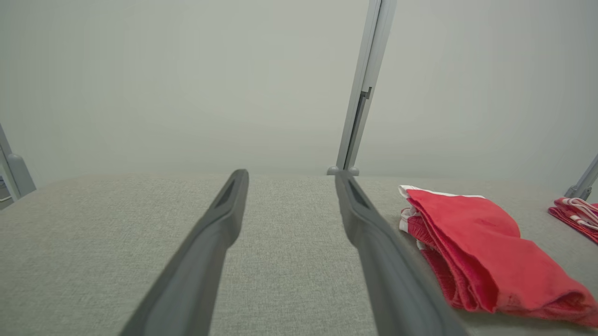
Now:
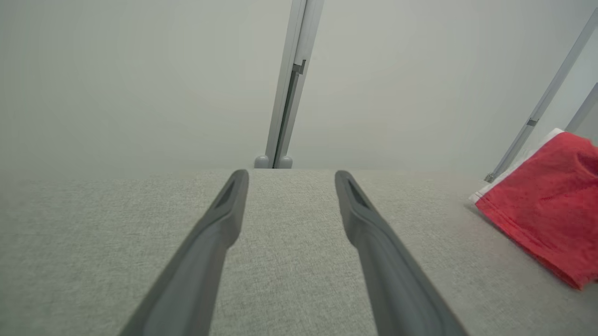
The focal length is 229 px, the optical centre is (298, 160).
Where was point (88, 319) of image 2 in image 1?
[276, 243]
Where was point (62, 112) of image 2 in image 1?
[198, 135]
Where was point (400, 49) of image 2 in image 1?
[460, 70]
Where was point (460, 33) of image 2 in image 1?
[523, 49]
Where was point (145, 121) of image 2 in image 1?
[251, 139]
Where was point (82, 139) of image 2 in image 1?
[209, 153]
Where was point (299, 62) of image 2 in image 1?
[365, 89]
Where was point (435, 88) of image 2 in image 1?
[498, 102]
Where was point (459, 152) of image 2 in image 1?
[531, 164]
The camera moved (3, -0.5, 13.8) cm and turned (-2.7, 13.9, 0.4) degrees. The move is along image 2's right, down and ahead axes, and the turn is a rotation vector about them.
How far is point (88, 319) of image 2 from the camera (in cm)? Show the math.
In image 1: (276, 243)
Lens distortion: too large to triangulate
Depth by eye: about 12.3 cm
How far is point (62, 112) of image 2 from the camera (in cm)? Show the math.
In image 1: (198, 135)
Lens distortion: too large to triangulate
Depth by eye: about 44.2 cm
